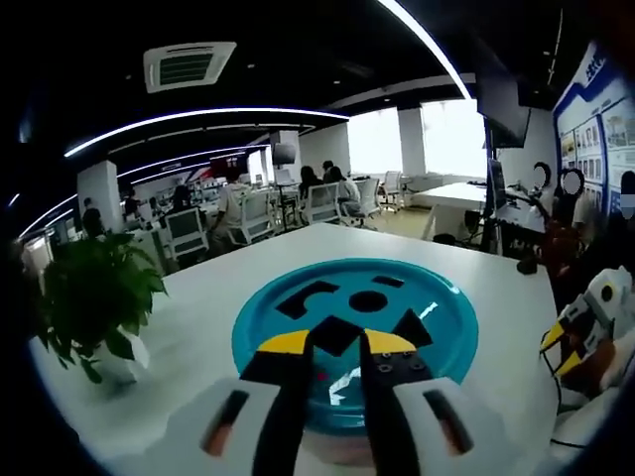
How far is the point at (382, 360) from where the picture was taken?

approximately 0.08 m

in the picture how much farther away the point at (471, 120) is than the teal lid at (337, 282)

approximately 2.91 m

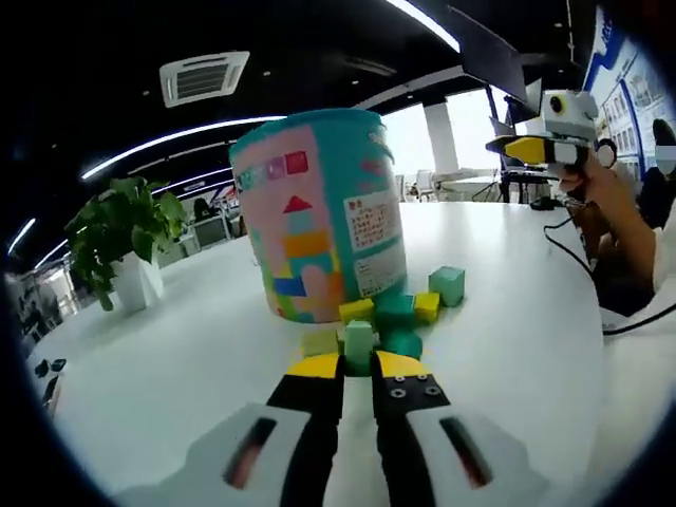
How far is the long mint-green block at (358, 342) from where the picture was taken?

approximately 0.12 m

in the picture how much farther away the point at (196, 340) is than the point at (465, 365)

approximately 0.08 m

